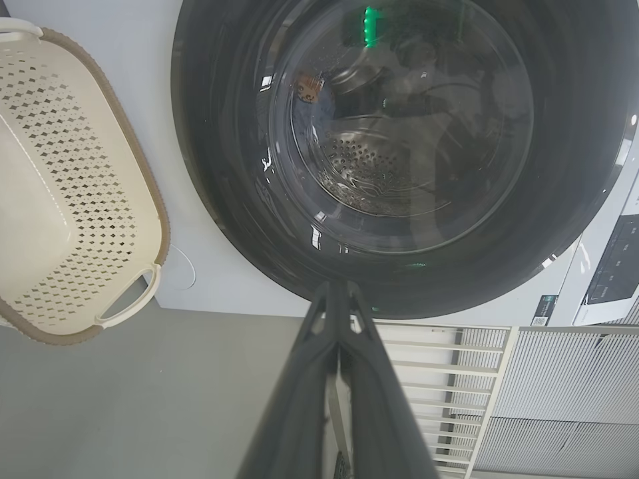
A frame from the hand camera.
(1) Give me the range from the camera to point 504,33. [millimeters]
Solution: 294 millimeters
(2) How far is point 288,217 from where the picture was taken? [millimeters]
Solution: 420 millimeters
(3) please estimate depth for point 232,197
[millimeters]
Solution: 396 millimeters
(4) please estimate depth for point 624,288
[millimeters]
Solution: 395 millimeters
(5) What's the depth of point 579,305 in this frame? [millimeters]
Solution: 417 millimeters
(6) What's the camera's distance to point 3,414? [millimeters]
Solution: 386 millimeters
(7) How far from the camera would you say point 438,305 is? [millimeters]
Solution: 395 millimeters
